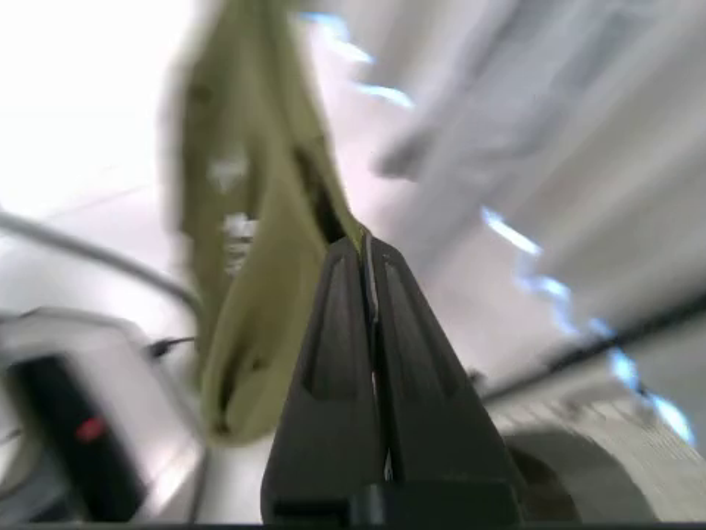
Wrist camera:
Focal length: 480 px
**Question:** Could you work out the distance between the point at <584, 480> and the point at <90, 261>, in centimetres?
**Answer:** 111.4

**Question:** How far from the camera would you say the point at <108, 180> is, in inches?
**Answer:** 44.7

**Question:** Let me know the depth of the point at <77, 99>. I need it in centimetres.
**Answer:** 121.9

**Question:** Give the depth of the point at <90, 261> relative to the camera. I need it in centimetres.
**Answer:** 102.7

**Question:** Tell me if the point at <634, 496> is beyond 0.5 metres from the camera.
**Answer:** Yes

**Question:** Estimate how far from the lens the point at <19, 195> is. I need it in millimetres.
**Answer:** 1045

